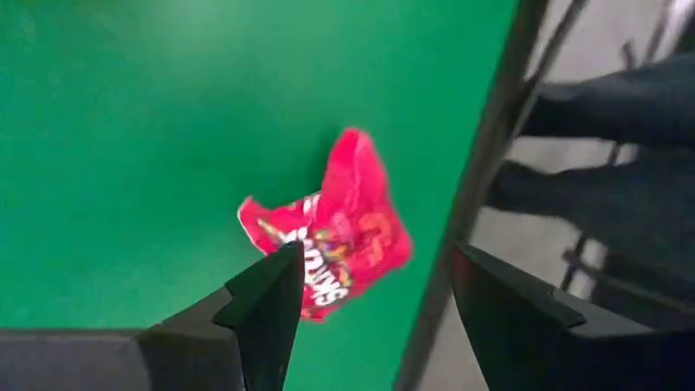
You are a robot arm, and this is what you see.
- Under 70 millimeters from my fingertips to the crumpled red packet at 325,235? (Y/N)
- Y
